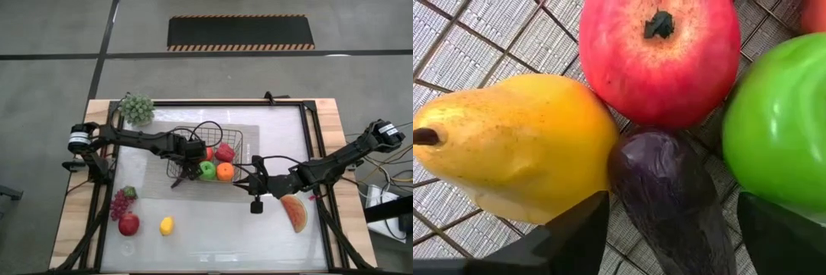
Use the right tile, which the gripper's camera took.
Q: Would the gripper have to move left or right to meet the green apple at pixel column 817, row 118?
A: right
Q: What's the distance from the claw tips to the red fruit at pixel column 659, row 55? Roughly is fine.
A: 2 inches
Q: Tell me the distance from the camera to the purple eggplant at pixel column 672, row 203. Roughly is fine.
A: 4 inches
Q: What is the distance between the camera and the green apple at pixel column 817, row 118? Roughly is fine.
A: 4 inches
